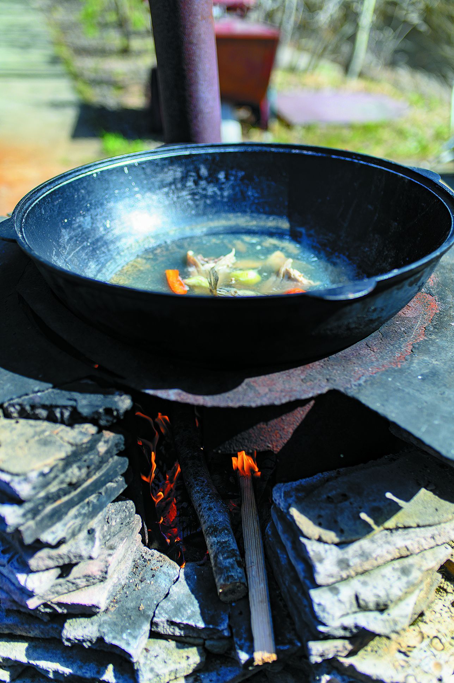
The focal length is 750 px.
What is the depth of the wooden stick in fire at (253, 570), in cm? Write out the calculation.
Opposite edges: (244, 451), (267, 663)
Physical size ≈ 24.7 cm
Size in the image = √((267 − 244)² + (663 − 451)²) = 213 px
Depth = focal length × physical size / size in the image = 750 × 24.7 / 213 = 87.0 cm
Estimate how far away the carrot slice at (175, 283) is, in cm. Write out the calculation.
Opposite edges: (168, 269), (182, 294)
Physical size ≈ 4.2 cm
Size in the image = √((182 − 168)² + (294 − 269)²) = 29 px
Depth = focal length × physical size / size in the image = 750 × 4.2 / 29 = 108.6 cm
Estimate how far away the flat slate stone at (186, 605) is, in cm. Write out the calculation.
Opposite edges: (155, 611), (230, 610)
Physical size ≈ 8.7 cm
Size in the image = √((230 − 155)² + (611 − 610)²) = 75 px
Depth = focal length × physical size / size in the image = 750 × 8.7 / 75 = 87.0 cm
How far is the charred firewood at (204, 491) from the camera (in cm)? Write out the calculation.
Opposite edges: (178, 404), (237, 599)
Physical size ≈ 25.2 cm
Size in the image = √((237 − 178)² + (599 − 404)²) = 204 px
Depth = focal length × physical size / size in the image = 750 × 25.2 / 204 = 92.6 cm
